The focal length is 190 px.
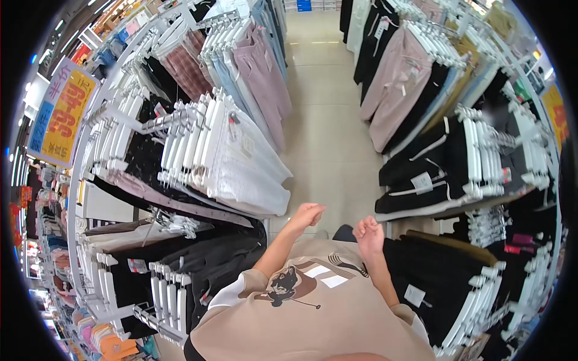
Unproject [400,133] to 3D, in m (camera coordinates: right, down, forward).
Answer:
(0.791, -0.346, 1.124)

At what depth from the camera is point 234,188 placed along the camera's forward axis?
1.840 feet

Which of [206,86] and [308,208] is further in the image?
[206,86]

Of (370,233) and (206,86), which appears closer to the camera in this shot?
(370,233)

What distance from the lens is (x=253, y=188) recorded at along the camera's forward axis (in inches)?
27.69

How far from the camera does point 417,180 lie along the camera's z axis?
25.52 inches

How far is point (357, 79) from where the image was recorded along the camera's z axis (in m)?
1.497

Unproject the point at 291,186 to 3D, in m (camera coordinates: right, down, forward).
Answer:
(0.014, 0.043, 1.590)

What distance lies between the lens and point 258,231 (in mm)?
1377

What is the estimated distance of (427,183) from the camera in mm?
565

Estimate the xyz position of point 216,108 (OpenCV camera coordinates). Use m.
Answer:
(-0.210, -0.206, 0.469)

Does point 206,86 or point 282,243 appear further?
point 206,86

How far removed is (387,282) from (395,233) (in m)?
1.105

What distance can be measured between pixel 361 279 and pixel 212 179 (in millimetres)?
445

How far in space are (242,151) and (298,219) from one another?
12.59 inches

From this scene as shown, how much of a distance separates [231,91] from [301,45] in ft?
5.934

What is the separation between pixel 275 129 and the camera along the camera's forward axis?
1.230 metres

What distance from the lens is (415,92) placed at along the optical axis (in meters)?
0.672

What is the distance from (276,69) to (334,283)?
3.898 ft

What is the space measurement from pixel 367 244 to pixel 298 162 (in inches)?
49.87

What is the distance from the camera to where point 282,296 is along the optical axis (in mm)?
265
